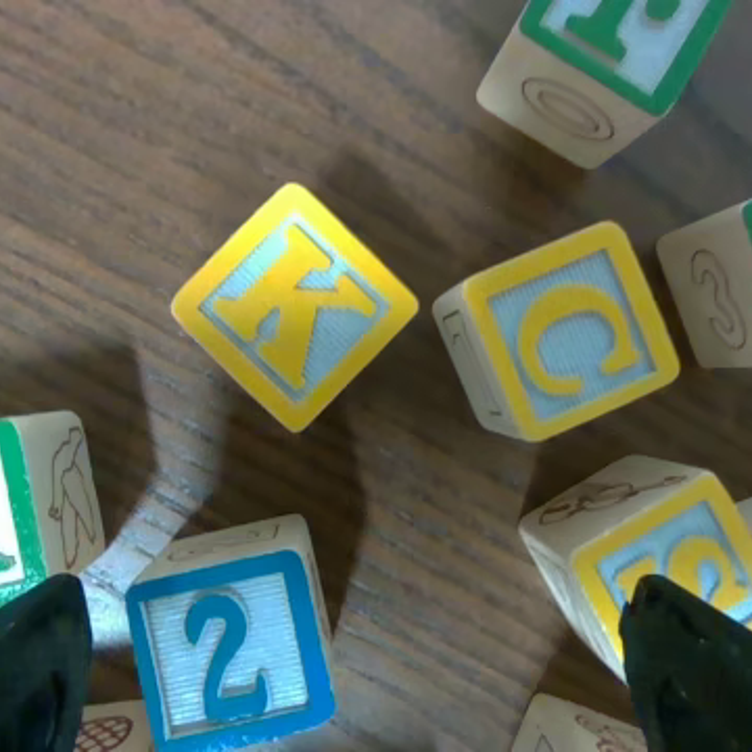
Relative to my fingertips, how far to the side is the cube at <228, 619>? Report lengths in inches. -> Left: 0.7 inches.
Can you tell how far the wooden block at <552, 331> is from the camera? Report lengths in inches. -> 4.4 inches.
What is the projected distance from the fingertips to the cube at <228, 619> along the approach direction? Report lengths in inches. -> 0.4 inches.
Shift needed to aim at the wooden block at <552, 331>, excluding any forward motion? Report lengths in inches. -> Right: 1.3 inches; up: 1.2 inches.
